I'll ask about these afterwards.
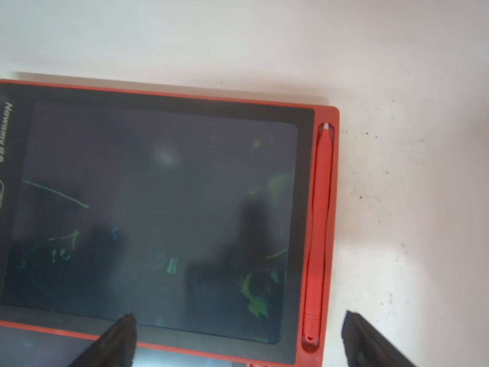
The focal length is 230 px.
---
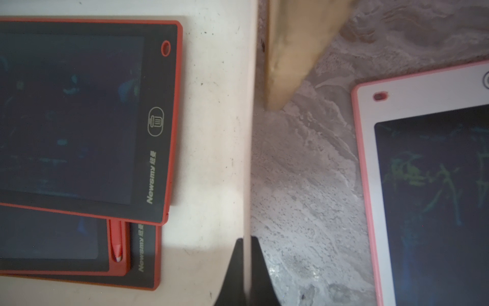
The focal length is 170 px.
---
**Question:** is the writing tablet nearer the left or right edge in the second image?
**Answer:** left

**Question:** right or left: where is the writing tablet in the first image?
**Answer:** left

